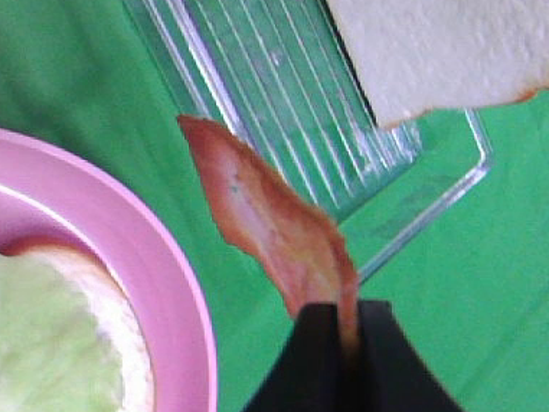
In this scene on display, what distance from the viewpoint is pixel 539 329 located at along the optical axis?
468mm

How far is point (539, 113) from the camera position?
46.7cm

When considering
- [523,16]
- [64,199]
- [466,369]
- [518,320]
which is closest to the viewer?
[64,199]

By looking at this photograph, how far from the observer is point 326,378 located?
92 mm

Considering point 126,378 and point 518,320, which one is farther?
point 518,320

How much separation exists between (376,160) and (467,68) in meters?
0.081

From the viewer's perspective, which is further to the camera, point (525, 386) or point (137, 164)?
point (525, 386)

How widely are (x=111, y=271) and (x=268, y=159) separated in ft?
0.323

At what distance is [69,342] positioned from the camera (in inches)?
10.09

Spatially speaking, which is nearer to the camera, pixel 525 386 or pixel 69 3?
pixel 69 3

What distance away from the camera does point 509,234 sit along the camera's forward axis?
0.450 m

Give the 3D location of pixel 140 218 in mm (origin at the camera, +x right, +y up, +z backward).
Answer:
(-49, -4, -270)

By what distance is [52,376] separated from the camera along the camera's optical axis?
25.2 centimetres

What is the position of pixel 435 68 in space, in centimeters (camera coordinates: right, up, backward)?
(7.7, 6.6, -33.0)

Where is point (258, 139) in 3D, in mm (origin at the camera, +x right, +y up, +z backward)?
(-8, 32, -338)

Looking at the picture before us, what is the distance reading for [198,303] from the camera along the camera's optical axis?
28.4cm

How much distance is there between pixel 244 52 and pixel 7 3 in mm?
104

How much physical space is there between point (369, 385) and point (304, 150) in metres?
0.268

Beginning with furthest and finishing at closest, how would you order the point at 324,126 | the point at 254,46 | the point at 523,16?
the point at 324,126
the point at 254,46
the point at 523,16

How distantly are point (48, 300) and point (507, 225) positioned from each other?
0.981 feet

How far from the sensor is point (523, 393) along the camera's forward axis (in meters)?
0.458

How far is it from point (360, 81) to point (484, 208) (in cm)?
12.8

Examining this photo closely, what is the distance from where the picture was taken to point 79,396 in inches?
10.17
